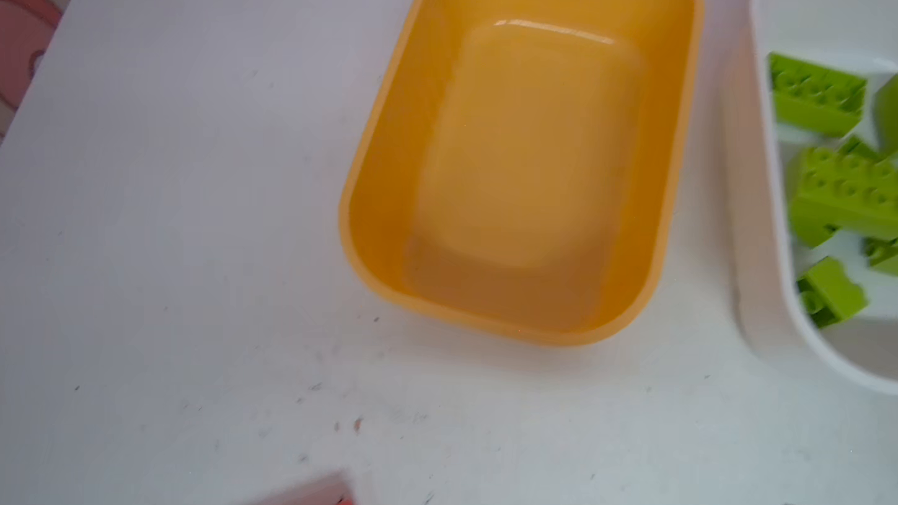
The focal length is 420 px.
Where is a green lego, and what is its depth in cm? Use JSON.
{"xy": [817, 94], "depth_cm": 27.0}
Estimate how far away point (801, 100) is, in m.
0.273
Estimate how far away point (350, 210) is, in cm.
21.1
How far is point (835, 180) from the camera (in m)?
0.231
